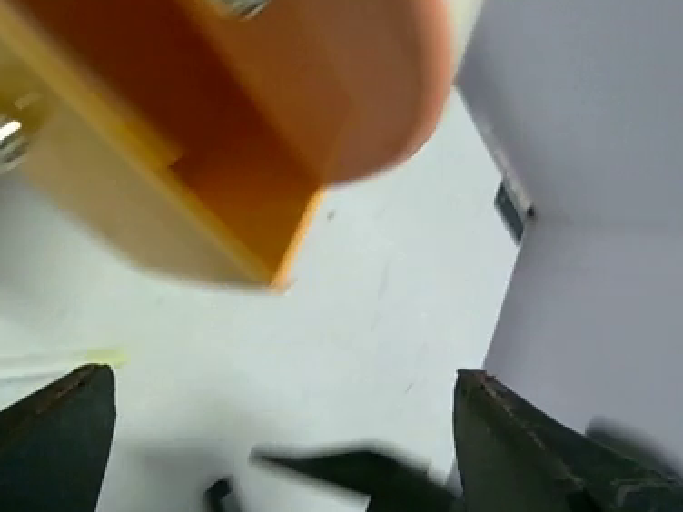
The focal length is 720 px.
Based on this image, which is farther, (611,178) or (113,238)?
(611,178)

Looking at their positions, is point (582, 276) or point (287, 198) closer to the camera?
point (287, 198)

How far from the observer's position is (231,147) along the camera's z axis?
32.1cm

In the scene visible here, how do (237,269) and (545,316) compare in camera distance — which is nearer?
(237,269)

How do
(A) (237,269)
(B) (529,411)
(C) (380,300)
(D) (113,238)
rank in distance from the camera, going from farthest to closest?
(C) (380,300)
(D) (113,238)
(A) (237,269)
(B) (529,411)

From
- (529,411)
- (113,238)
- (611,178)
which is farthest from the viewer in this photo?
(611,178)

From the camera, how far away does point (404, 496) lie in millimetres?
352

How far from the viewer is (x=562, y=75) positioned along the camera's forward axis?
2.383ft

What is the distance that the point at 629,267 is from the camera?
91.9 centimetres

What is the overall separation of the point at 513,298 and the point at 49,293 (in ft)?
2.318

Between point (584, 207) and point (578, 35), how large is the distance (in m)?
0.319

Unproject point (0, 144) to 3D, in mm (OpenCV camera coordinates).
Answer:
(-102, -34, 211)

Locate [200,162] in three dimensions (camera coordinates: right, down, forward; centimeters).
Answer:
(-6.3, -4.2, 32.0)

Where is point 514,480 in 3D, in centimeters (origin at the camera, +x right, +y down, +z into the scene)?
(2.5, 3.3, 10.3)

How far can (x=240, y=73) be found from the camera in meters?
0.243

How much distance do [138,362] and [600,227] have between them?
713 mm

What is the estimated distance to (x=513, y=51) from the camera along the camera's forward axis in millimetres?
719

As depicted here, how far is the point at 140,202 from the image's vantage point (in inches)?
9.59

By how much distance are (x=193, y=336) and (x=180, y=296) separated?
0.101ft

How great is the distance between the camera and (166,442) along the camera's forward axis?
46.4 centimetres

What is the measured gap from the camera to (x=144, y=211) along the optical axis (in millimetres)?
249

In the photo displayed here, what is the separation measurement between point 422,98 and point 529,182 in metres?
0.737

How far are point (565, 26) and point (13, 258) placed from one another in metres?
0.522
